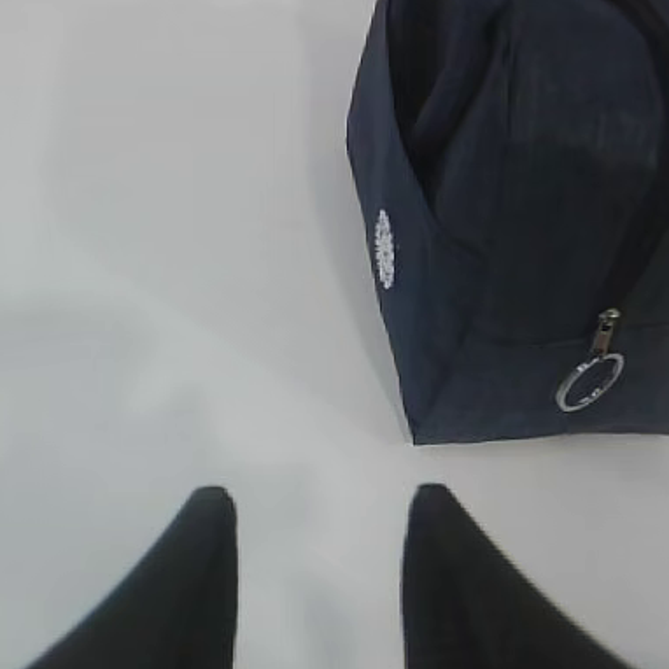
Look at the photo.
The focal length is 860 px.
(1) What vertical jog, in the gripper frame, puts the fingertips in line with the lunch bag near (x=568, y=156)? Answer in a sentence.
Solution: For the arm to point straight at the lunch bag near (x=568, y=156), its up/down shift in the gripper's own frame is 2.4 centimeters up.
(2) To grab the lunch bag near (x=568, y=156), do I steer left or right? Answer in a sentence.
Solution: With the gripper as reference, the lunch bag near (x=568, y=156) sits to the right.
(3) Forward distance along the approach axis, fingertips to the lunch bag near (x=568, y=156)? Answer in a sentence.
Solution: The fingertips would draw even with the lunch bag near (x=568, y=156) after a forward move of 16.7 centimeters.
